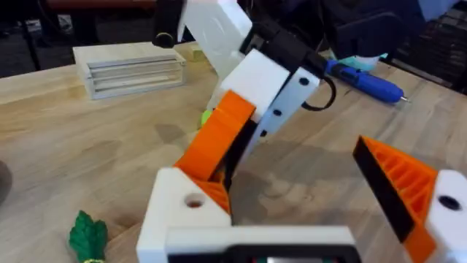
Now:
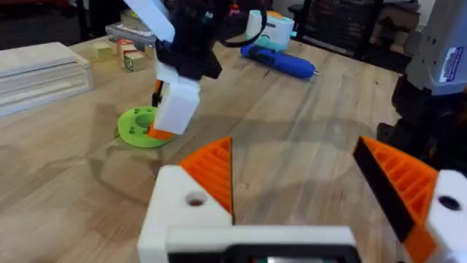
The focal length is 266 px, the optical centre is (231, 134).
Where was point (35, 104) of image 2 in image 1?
[139, 90]
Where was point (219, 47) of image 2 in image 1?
hidden
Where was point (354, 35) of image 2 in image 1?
[456, 64]
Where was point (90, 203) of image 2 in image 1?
hidden
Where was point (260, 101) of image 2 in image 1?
[336, 118]
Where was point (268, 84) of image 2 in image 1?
[348, 103]
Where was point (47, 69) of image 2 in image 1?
[153, 62]
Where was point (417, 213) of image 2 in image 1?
on the gripper
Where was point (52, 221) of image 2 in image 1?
[140, 188]
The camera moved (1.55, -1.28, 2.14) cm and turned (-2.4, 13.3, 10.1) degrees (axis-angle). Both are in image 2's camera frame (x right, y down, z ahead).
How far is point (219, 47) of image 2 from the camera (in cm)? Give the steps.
Match in image 1: hidden, so can't triangulate
Depth by eye ≈ 76.9 cm
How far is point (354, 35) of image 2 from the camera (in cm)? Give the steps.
Match in image 1: (456, 64)
Lens distortion: small
Corrected for the turn = (456, 64) rotated by (2.4, -13.3, -10.1) degrees = (355, 34)
Shift in x = 355 - 354 = 1 px, too small to triangulate
Depth by eye ≈ 163.8 cm
